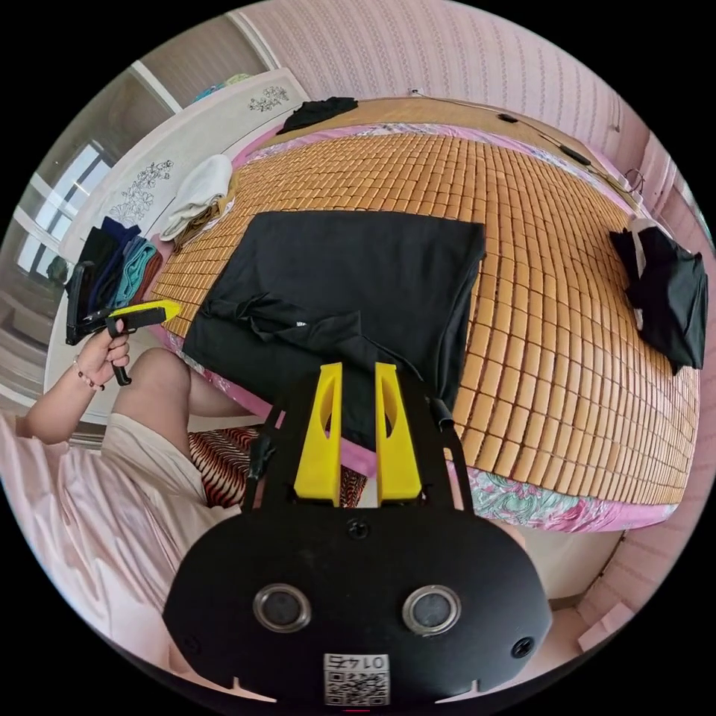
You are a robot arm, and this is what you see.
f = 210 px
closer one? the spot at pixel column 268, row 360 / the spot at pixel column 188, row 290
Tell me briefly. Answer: The spot at pixel column 268, row 360, it seems.
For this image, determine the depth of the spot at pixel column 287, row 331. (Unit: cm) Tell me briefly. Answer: Around 35.0 centimetres.
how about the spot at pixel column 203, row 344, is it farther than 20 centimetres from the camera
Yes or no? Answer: Yes.
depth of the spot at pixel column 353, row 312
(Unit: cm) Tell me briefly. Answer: 32.6 centimetres from the camera.
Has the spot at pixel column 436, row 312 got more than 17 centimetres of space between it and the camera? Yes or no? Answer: Yes.
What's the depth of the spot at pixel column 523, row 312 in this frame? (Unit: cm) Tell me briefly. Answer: 27.0 centimetres or so.
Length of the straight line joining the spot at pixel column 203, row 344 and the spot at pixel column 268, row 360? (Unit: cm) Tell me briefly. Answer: Just about 21.7 centimetres.
